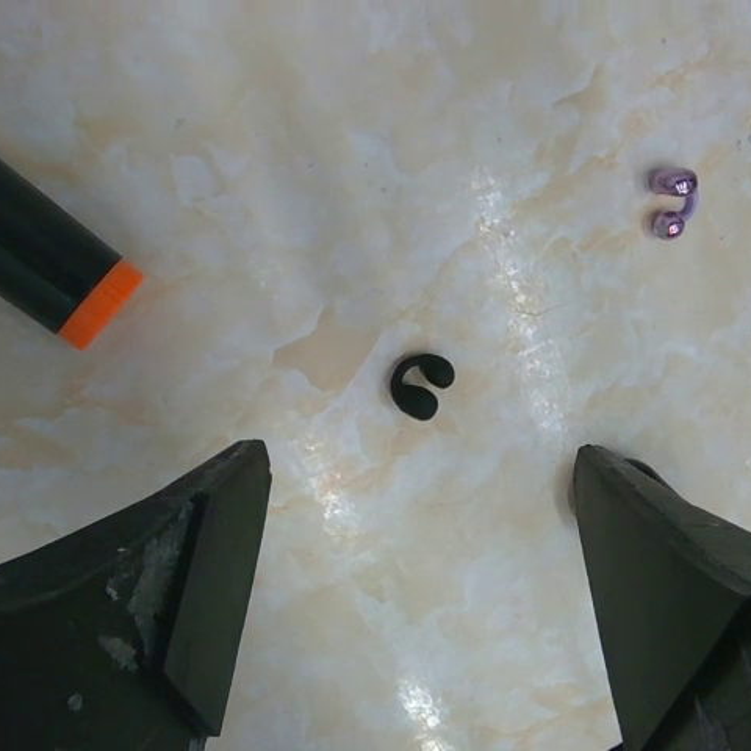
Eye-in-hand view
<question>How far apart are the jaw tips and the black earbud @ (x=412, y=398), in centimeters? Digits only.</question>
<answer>11.9</answer>
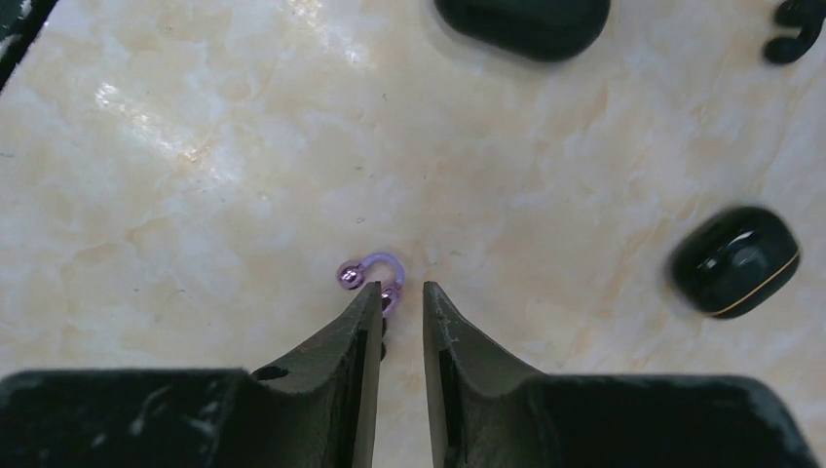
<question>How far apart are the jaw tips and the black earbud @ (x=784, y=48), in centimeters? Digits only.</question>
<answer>19.0</answer>
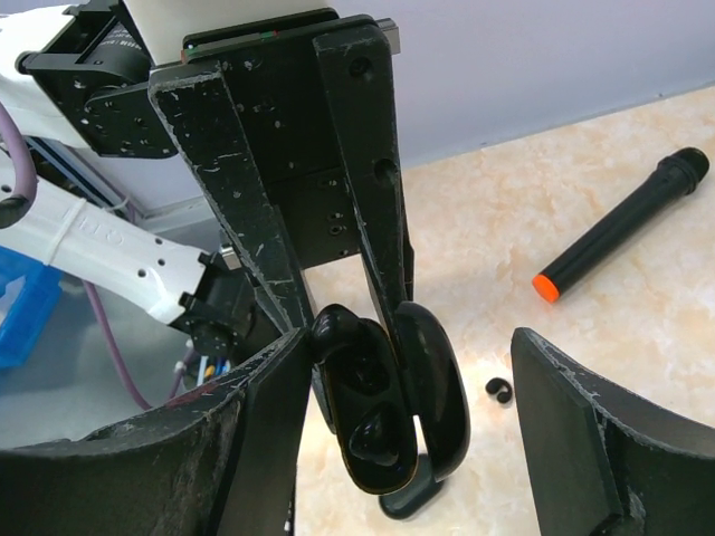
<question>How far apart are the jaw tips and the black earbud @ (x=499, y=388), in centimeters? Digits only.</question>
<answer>35.1</answer>
